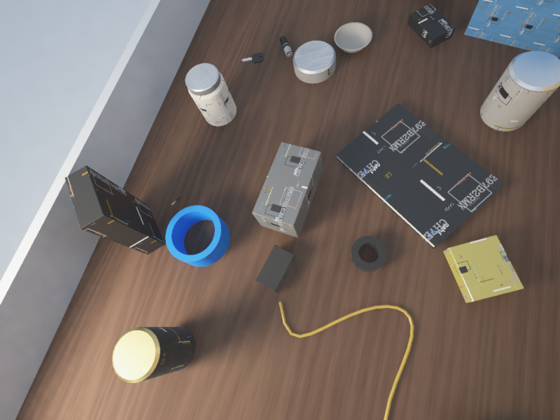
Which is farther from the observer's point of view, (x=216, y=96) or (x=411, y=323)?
(x=216, y=96)

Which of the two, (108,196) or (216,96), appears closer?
(108,196)

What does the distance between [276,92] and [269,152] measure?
14.1 centimetres

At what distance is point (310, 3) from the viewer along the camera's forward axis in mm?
734

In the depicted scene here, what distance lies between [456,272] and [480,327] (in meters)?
0.082

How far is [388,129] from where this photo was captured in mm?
580

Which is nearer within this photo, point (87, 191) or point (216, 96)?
point (87, 191)

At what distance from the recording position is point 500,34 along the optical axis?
60.3 centimetres

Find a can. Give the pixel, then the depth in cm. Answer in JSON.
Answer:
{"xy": [152, 352], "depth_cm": 40.6}

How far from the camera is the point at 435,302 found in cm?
48.4

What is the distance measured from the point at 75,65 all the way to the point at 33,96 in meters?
0.335

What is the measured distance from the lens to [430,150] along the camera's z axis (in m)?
0.554

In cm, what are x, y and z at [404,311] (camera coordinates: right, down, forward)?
(18.8, 15.2, 48.2)

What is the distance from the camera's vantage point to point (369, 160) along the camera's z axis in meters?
0.565

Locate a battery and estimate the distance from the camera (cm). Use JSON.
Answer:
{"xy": [285, 46], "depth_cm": 68.3}

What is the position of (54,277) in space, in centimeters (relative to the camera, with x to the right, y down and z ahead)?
(-37.8, 11.4, 53.8)

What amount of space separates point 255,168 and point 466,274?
15.33 inches

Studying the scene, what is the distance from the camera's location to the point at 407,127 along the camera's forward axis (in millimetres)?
576

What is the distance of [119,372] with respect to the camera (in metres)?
0.404

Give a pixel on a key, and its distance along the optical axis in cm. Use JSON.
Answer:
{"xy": [255, 58], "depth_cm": 70.0}
